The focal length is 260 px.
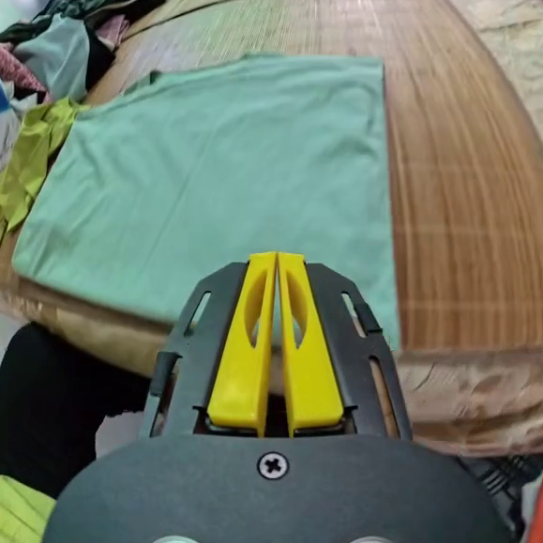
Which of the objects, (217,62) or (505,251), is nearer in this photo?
(505,251)

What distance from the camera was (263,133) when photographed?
0.296m

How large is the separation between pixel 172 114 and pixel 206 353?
1.381 feet

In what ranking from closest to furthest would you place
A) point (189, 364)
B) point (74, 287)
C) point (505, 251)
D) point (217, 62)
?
point (189, 364) → point (505, 251) → point (74, 287) → point (217, 62)

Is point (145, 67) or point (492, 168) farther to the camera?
point (145, 67)

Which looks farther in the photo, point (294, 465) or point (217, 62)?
point (217, 62)

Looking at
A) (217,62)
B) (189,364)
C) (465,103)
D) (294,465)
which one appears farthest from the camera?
(217,62)

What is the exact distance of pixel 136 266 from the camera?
0.282m

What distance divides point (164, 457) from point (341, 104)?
35.1 cm

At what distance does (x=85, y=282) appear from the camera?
299 millimetres

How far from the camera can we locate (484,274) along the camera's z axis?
18.6cm

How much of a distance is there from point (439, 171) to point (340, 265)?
0.488 feet

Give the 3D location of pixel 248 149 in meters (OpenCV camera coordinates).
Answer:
(-0.028, -0.145, 0.292)

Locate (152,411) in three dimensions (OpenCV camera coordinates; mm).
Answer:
(-33, 38, 62)

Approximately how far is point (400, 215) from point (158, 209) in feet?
0.884

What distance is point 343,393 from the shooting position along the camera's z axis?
64 millimetres

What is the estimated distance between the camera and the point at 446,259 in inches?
7.89

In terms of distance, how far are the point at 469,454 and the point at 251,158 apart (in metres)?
0.428

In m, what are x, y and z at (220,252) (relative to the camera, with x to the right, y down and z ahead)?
(-0.050, -0.019, 0.255)

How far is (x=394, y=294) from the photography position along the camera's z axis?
0.193 metres

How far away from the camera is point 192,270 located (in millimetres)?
259

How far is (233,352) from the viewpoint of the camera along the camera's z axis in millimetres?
76

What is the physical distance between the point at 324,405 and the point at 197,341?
1.66 inches
